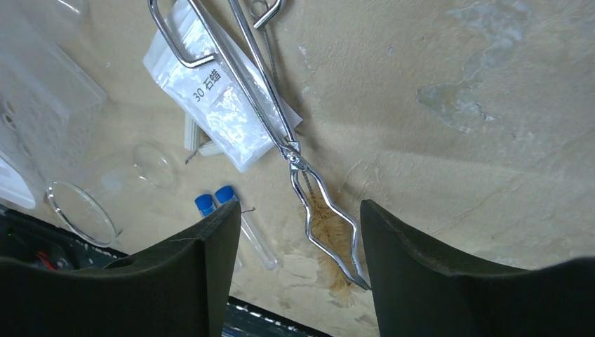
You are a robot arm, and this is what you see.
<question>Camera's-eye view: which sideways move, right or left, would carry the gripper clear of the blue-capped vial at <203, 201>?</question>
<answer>right</answer>
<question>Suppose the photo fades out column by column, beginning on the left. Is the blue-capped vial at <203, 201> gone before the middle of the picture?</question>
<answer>yes</answer>
